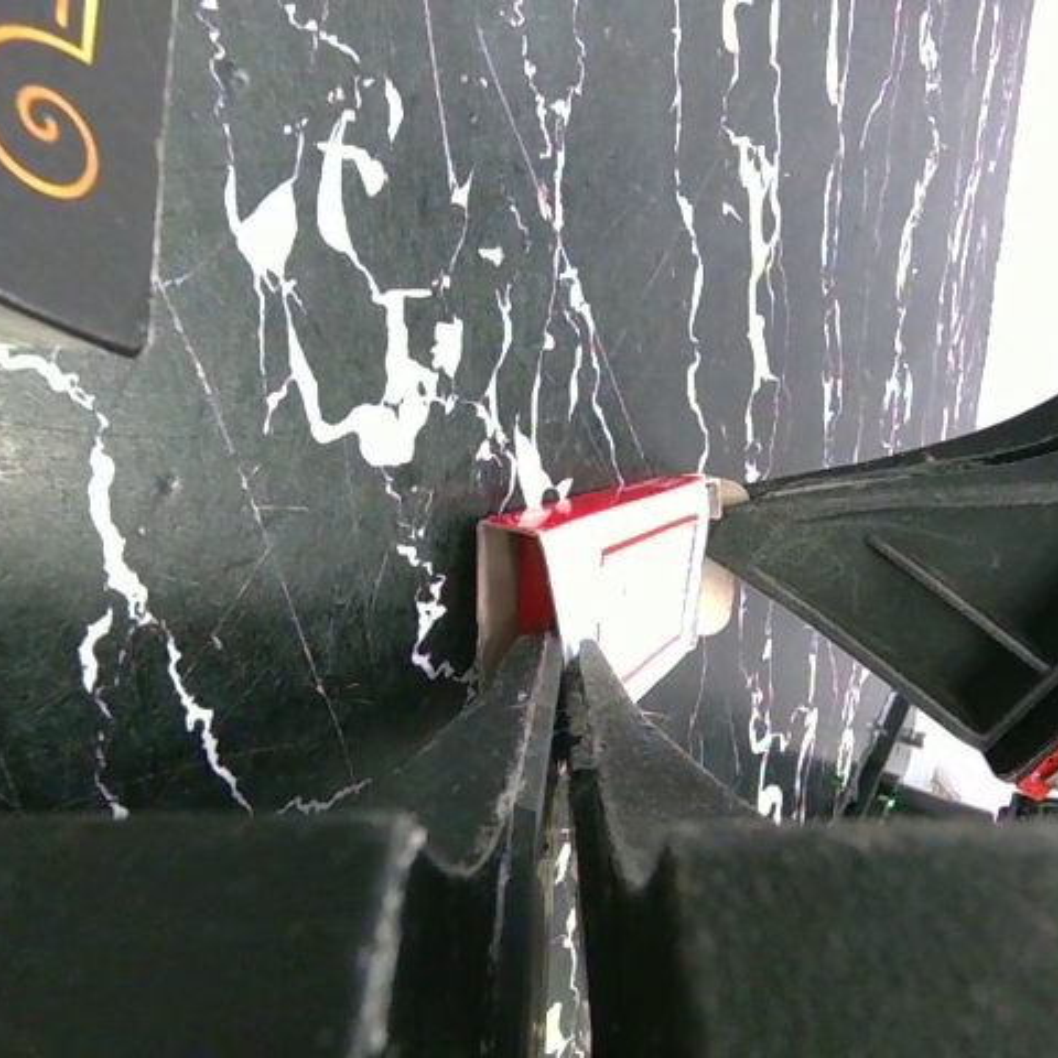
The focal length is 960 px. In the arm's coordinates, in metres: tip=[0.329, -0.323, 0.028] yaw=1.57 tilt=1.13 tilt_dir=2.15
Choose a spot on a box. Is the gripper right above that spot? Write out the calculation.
Box: at (618, 578)
Going straight down, the gripper lands at: (494, 634)
Error right in the picture: about 0.017 m
Error up in the picture: about 0.007 m
Picture right, in the arm's axes = (cos(yaw), sin(yaw)) = (cos(1.57), sin(1.57)) = (0.001, 1.000)
Picture up, in the arm's axes = (-sin(yaw), cos(yaw)) = (-1.000, 0.001)
Move = error right * picture right + error up * picture up = 0.017 * (0.001, 1.000) + 0.007 * (-1.000, 0.001) = (-0.007, 0.017) m
Target = tip + move = (0.329, -0.323) + (-0.007, 0.017) = (0.322, -0.306) m
Distance to move = sqrt((-0.007)^2 + 0.017^2) = 0.018 m
Lined up (within 0.02 m)? 0.018 < 0.02, so yes
